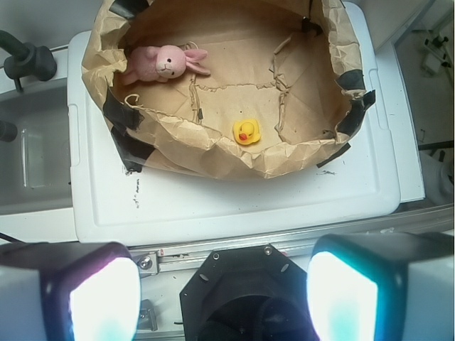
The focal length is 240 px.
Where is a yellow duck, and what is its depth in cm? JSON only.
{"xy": [245, 133], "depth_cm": 27.5}
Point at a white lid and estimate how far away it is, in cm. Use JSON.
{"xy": [234, 202], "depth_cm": 28.6}
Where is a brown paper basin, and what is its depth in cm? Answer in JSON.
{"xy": [213, 146], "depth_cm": 18.7}
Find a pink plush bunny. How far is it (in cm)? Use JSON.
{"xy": [161, 62], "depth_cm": 26.7}
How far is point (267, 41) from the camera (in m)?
0.30
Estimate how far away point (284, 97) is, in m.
0.30
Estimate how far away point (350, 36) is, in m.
0.19
